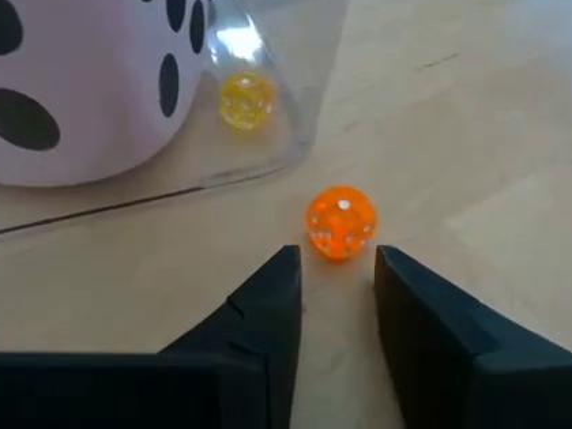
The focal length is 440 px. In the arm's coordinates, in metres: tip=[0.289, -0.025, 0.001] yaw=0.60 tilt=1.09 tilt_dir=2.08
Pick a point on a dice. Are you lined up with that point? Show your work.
Dice: pixel (249, 87)
Where the gripper would land if lowered straight down: (324, 281)
Offset right in the image: about -0.025 m
Offset up in the image: about 0.066 m
Image right, in the arm's axes = (cos(yaw), sin(yaw)) = (cos(0.60), sin(0.60)) = (0.825, 0.565)
Image up, in the arm's axes = (-sin(yaw), cos(yaw)) = (-0.565, 0.825)
Move = offset right * image right + offset up * image up = -0.025 * (0.825, 0.565) + 0.066 * (-0.565, 0.825) = (-0.058, 0.040) m
New position = tip + move = (0.289, -0.025) + (-0.058, 0.040) = (0.231, 0.015) m
Length of the move = sqrt((-0.058)^2 + 0.040^2) = 0.070 m
Lined up (within 0.02 m)? 0.070 >= 0.02, so no
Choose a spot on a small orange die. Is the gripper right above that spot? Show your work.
Small orange die: pixel (339, 213)
Where the gripper would land if lowered straight down: (324, 281)
Offset right in the image: about 0.002 m
Offset up in the image: about 0.016 m
Image right, in the arm's axes = (cos(yaw), sin(yaw)) = (cos(0.60), sin(0.60)) = (0.825, 0.565)
Image up, in the arm's axes = (-sin(yaw), cos(yaw)) = (-0.565, 0.825)
Move = offset right * image right + offset up * image up = 0.002 * (0.825, 0.565) + 0.016 * (-0.565, 0.825) = (-0.007, 0.014) m
New position = tip + move = (0.289, -0.025) + (-0.007, 0.014) = (0.282, -0.011) m
Length of the move = sqrt((-0.007)^2 + 0.014^2) = 0.016 m
Lined up (within 0.02 m)? 0.016 < 0.02, so yes
